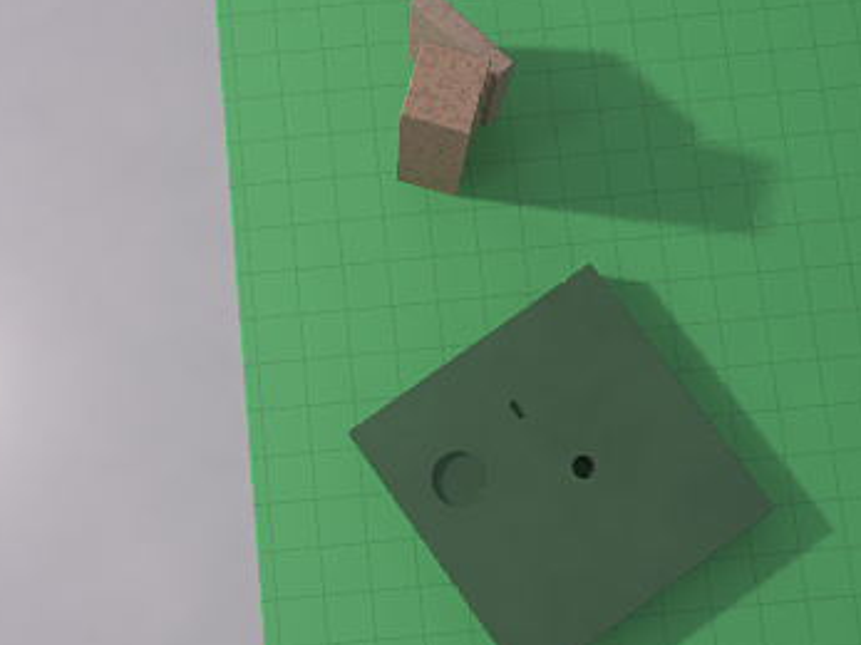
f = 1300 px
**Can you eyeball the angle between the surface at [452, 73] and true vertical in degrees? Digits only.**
90

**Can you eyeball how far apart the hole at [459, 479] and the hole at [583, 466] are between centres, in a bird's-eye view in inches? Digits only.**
2.7

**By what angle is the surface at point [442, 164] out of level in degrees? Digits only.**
90

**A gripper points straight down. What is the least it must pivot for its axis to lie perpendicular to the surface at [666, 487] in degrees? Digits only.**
0

